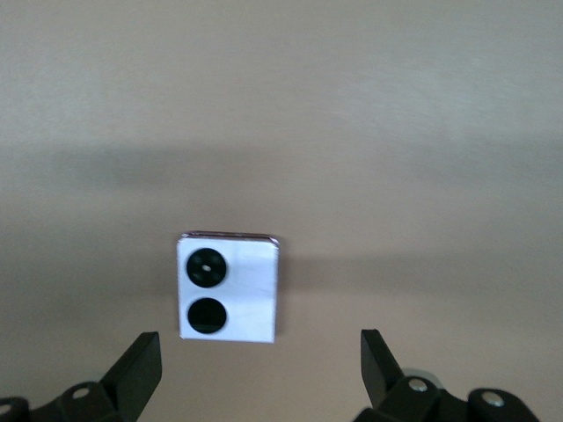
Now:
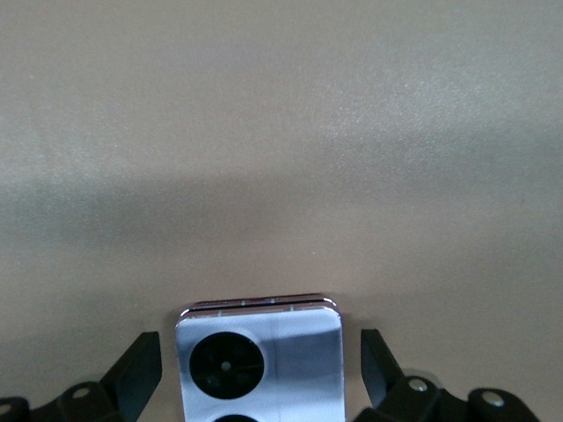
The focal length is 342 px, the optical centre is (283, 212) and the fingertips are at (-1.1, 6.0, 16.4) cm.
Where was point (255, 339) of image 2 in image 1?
[225, 255]
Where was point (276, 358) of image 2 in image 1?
[236, 268]
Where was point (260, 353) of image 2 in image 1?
[227, 264]
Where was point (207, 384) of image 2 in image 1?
[194, 277]
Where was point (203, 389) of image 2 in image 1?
[192, 280]
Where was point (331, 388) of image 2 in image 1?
[267, 290]
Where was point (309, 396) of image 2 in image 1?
[253, 293]
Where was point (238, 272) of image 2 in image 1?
[223, 215]
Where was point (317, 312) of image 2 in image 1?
[263, 244]
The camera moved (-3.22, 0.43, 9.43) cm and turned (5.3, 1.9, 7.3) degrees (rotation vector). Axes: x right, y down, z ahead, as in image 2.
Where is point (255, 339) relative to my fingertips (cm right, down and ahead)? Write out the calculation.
Match in image 1: (225, 255)
Lens distortion: small
Corrected for the turn = (225, 255) rotated by (-5.3, -1.9, -7.3) degrees = (220, 296)
Disparity in y = 296 - 339 = -43 px
Pixels from centre = 296 - 212 = 84 px
Depth = (focal length * move down - pixels from centre * move ahead) / disparity = (342 * 0.43 - 84 * 9.43) / (-43) = (147.06 - 792.12) / (-43) = -645.06 / (-43) = 15.0 cm
Right of the camera = (x - centre x) * depth / focal length = (255 - 283) * 15.0 / 342 = -1.2 cm
Down from the camera = (y - centre y) * depth / focal length = (339 - 212) * 15.0 / 342 = 5.6 cm
Offset = (right, down, depth) - fingertips = (-1.2, 5.6, 15.0) - (-1.1, 6.0, 16.4) = (-0.1, -0.4, -1.4) cm
Is that point where the fingertips would close? yes
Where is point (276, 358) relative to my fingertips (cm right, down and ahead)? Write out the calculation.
Match in image 1: (236, 268)
Lens distortion: small
Corrected for the turn = (236, 268) rotated by (-5.3, -1.9, -7.3) degrees = (233, 308)
Disparity in y = 308 - 358 = -50 px
Pixels from centre = 308 - 212 = 96 px
Depth = (focal length * move down - pixels from centre * move ahead) / disparity = (342 * 0.43 - 96 * 9.43) / (-50) = (147.06 - 905.28) / (-50) = -758.22 / (-50) = 15.2 cm
Right of the camera = (x - centre x) * depth / focal length = (276 - 283) * 15.2 / 342 = -0.3 cm
Down from the camera = (y - centre y) * depth / focal length = (358 - 212) * 15.2 / 342 = 6.5 cm
Offset = (right, down, depth) - fingertips = (-0.3, 6.5, 15.2) - (-1.1, 6.0, 16.4) = (0.8, 0.5, -1.2) cm
Is that point where the fingertips would close? yes
